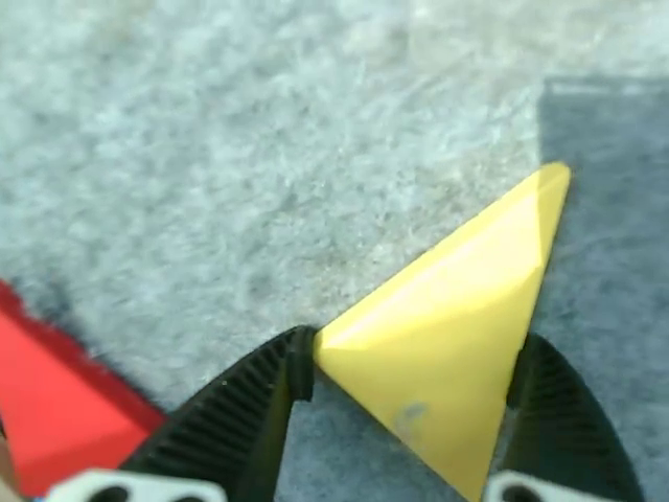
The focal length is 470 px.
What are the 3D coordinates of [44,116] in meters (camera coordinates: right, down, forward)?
(-0.063, -0.028, 0.098)

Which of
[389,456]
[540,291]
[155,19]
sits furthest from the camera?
[389,456]

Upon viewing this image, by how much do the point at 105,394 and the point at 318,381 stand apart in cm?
5.3

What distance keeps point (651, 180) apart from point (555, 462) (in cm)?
6.2

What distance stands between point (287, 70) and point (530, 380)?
8.0cm

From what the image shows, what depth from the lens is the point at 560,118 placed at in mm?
95

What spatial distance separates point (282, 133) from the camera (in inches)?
3.86

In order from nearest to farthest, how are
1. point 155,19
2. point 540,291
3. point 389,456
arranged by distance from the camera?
point 155,19 < point 540,291 < point 389,456

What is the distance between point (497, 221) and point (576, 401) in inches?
1.51

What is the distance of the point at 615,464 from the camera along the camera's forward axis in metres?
0.078

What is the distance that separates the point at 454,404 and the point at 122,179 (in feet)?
0.299

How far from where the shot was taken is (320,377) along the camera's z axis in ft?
0.408

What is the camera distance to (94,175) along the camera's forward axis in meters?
0.103

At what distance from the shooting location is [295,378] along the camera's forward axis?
0.106 metres

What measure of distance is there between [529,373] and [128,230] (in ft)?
0.310

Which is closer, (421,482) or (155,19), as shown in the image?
(155,19)

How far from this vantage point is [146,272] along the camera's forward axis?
0.369 feet

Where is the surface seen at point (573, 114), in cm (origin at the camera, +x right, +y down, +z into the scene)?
(4.5, -2.7, 9.4)

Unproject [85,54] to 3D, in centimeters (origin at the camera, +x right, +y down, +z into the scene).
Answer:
(-5.1, -3.9, 9.3)

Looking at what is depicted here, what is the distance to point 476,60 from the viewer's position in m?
0.091

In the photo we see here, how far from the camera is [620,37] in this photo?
89 mm

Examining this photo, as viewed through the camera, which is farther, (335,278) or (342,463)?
(342,463)
